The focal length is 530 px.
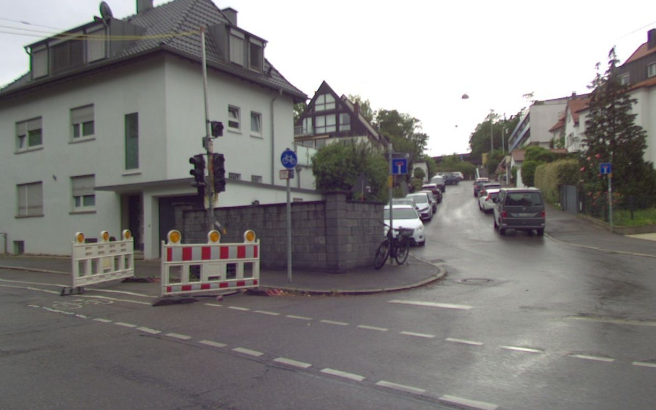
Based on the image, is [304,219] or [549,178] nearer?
[304,219]

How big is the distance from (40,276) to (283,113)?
13462mm

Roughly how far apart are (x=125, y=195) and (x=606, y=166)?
64.5 feet

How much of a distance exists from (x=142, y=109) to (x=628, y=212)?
67.3 feet

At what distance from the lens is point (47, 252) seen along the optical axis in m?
24.3

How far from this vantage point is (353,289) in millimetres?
10490

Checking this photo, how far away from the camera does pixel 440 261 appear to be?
15978 millimetres

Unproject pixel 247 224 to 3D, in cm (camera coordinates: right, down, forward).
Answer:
(-219, 52, 1466)

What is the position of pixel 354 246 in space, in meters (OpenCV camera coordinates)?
(0.68, 1.02, 13.28)

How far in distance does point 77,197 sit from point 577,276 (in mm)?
20278

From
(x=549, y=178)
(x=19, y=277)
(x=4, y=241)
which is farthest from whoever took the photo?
(x=549, y=178)

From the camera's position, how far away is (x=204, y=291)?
10.3m

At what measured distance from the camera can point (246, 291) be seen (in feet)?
35.9

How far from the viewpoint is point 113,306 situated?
383 inches

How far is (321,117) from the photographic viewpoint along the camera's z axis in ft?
218

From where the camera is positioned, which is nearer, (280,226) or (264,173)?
(280,226)

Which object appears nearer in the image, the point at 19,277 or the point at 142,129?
the point at 19,277

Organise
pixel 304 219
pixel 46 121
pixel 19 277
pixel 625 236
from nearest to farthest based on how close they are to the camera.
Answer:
pixel 304 219
pixel 19 277
pixel 625 236
pixel 46 121

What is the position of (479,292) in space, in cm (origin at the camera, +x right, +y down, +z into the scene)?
(284, 160, 985)

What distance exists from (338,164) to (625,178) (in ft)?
54.6

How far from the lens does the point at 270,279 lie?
12.3 m

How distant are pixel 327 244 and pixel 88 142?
14582mm

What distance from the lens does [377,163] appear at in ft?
85.2
